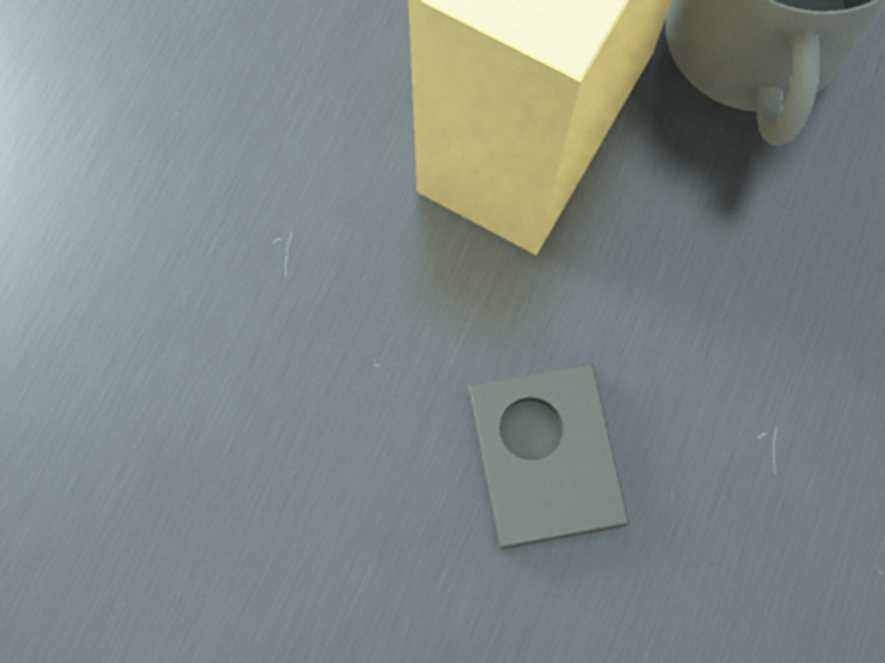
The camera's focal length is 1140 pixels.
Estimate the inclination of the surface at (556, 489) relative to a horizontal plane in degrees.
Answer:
0
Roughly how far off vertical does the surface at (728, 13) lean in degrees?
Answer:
1
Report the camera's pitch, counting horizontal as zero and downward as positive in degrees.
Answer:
75
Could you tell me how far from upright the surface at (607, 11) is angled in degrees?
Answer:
89
